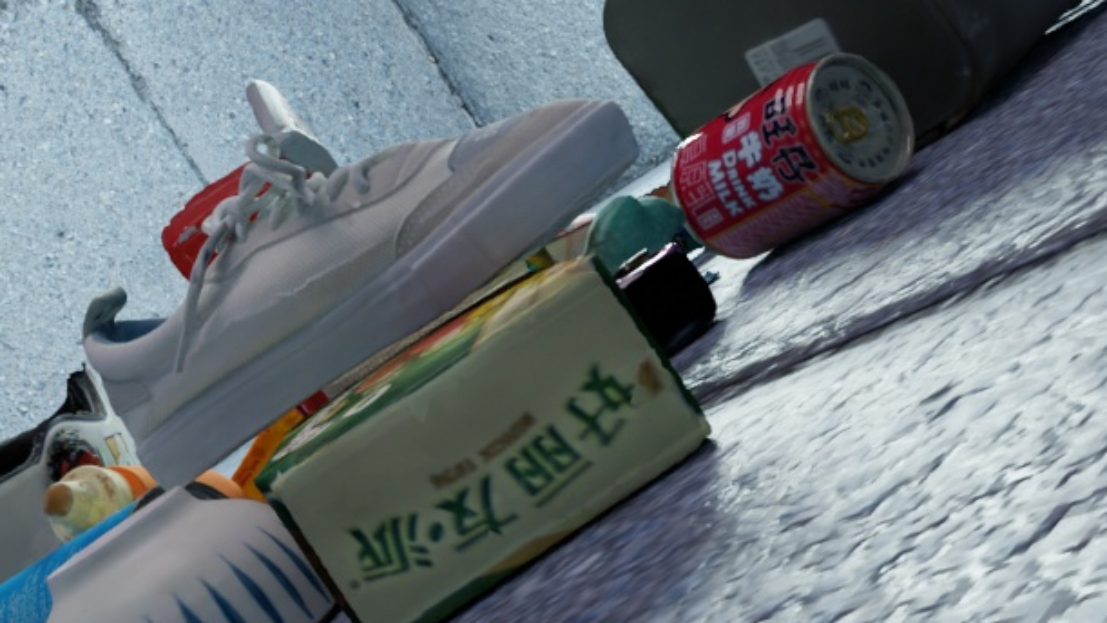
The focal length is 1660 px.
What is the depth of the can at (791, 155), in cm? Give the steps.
Endpoints: (683, 212), (903, 96)
Real span ≈ 11.1 cm
Span in pixels = √((903 - 683)² + (212 - 96)²) = 249 px
Distance = focal length · real span / span in pixels = 1660 · 11.1 / 249 = 74.0 cm
